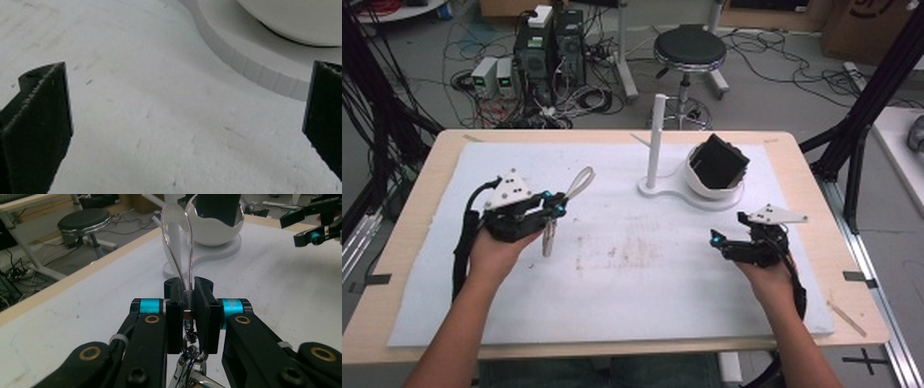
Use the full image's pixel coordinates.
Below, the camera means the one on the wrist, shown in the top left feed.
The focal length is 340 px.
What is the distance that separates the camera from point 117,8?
0.802 feet

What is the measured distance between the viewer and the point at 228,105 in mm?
190

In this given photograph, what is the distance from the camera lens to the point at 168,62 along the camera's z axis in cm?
21.1

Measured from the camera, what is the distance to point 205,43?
8.76 inches

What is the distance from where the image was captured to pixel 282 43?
0.205m

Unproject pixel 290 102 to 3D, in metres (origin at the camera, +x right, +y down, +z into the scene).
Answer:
(0.068, 0.003, 0.193)

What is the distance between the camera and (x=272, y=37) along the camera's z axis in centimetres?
20.9

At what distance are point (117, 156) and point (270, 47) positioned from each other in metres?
0.111

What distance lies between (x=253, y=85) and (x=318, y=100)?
97 mm

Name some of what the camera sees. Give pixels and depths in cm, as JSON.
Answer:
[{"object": "white bowl", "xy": [330, 9], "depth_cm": 15.4}]

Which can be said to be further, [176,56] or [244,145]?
[176,56]

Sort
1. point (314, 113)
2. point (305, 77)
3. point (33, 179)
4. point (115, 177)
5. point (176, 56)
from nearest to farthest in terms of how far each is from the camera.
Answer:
point (33, 179), point (314, 113), point (115, 177), point (305, 77), point (176, 56)

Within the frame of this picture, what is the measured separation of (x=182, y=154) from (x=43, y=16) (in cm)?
14.5

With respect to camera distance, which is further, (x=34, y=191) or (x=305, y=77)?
(x=305, y=77)

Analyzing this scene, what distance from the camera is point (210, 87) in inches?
7.83

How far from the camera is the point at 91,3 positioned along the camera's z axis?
247mm

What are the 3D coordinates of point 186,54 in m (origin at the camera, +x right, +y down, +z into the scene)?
(0.010, -0.027, 0.215)

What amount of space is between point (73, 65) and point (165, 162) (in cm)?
8.7
